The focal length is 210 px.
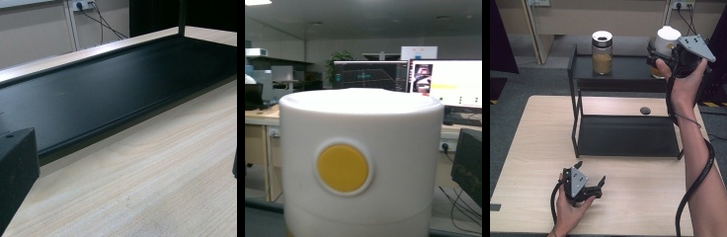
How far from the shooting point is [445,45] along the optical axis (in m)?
5.13

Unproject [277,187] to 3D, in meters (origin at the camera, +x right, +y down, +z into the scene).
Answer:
(-0.684, 0.553, 1.635)

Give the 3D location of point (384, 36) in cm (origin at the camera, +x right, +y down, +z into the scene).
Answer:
(48.0, -193.1, 524.9)

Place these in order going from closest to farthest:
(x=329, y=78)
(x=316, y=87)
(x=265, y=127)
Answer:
1. (x=265, y=127)
2. (x=329, y=78)
3. (x=316, y=87)

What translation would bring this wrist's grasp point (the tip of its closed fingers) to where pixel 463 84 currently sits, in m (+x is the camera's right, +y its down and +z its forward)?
(0.698, -0.247, 1.525)

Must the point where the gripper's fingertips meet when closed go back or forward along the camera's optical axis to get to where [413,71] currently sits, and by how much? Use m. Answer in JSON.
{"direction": "forward", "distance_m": 1.629}

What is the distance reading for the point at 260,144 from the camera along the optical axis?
1.50 metres

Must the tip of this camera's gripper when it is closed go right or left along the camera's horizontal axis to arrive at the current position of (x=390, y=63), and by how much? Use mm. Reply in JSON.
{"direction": "right", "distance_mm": 215}

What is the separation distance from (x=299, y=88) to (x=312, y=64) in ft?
3.96

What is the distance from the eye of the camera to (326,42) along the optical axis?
17.866 feet

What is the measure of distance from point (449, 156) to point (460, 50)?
444.3 centimetres

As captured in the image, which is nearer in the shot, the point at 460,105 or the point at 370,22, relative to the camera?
the point at 460,105

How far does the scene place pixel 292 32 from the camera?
16.293ft

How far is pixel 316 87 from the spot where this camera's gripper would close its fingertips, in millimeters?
5471

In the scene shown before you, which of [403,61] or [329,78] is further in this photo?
[329,78]

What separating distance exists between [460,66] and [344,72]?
0.84 meters

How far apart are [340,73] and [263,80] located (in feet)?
10.32

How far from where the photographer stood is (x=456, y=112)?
171.5cm

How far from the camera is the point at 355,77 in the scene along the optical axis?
5.823 feet

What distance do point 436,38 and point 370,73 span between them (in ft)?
13.01

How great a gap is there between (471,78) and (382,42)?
4069 mm

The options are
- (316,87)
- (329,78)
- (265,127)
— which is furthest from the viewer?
(316,87)

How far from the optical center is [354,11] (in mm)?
3900

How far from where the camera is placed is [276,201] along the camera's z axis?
5.360 feet

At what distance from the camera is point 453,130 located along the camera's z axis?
4.453 ft

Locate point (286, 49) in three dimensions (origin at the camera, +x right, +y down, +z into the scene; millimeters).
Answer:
(-1934, -1723, 5143)

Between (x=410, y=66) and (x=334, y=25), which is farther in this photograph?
(x=334, y=25)
